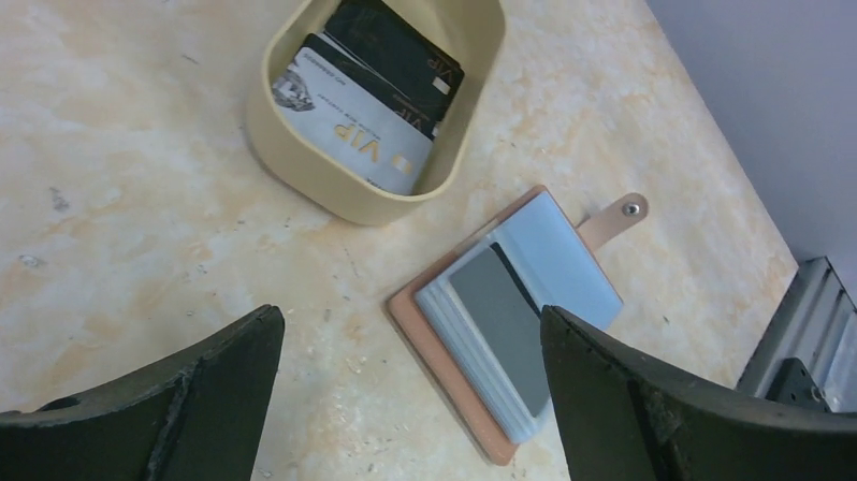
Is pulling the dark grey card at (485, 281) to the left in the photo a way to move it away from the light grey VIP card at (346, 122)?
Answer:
no
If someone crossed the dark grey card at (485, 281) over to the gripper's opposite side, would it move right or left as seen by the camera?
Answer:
left
